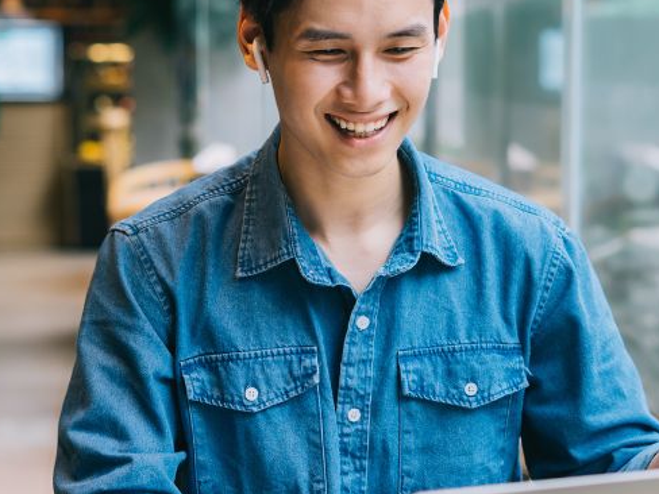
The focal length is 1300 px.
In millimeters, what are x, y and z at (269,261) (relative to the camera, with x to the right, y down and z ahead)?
(-59, 14, 1284)

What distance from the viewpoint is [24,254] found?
10.5 meters

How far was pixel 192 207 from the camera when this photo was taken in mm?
1324

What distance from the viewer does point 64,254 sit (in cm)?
1049

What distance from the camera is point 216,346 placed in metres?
1.28

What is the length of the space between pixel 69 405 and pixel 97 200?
31.2 ft

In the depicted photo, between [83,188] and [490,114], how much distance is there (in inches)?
332

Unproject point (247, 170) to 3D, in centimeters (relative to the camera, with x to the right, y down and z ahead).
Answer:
(-9, -8, 136)

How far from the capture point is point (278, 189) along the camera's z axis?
1.32 m

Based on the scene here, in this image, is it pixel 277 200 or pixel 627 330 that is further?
pixel 627 330

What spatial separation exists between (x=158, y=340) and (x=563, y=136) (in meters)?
1.03

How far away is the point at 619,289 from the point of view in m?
2.07

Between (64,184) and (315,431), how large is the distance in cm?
994

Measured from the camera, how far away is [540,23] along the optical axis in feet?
7.25

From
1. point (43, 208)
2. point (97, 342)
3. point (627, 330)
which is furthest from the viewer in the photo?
point (43, 208)

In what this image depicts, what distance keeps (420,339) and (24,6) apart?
1138 centimetres

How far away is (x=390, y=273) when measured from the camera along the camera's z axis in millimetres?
1284

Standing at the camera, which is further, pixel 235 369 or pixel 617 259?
pixel 617 259

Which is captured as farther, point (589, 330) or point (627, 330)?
point (627, 330)

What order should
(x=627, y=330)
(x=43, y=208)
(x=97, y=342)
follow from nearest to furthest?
1. (x=97, y=342)
2. (x=627, y=330)
3. (x=43, y=208)

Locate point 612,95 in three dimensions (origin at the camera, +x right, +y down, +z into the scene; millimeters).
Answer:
(438, -235, 2001)

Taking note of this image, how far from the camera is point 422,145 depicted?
2.89m

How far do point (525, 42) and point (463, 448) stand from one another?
1.15 m
